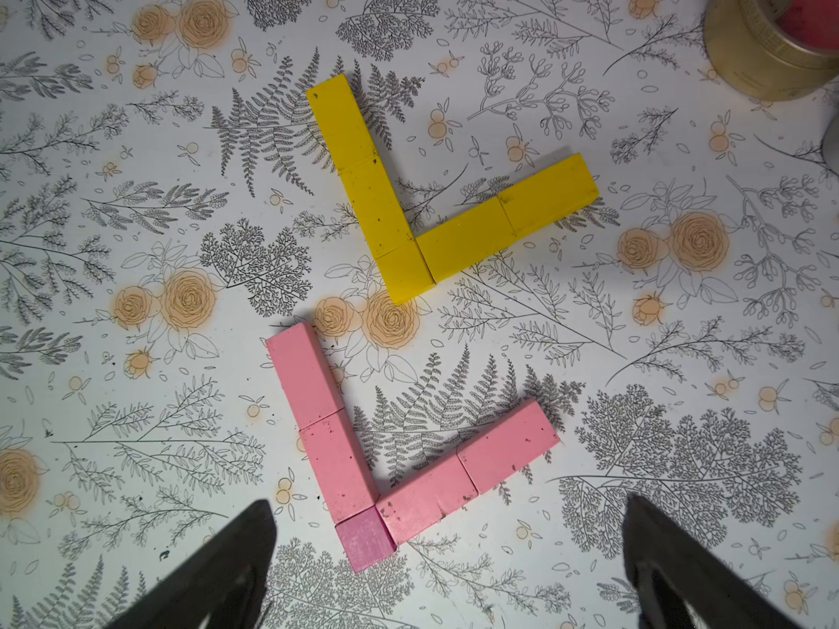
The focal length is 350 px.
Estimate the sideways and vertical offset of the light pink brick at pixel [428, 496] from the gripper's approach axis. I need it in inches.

0.5 inches to the left and 4.3 inches down

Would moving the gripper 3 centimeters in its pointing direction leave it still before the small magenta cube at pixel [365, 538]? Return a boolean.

true

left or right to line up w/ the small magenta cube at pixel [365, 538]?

left

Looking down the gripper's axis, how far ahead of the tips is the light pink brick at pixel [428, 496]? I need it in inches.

3.6 inches

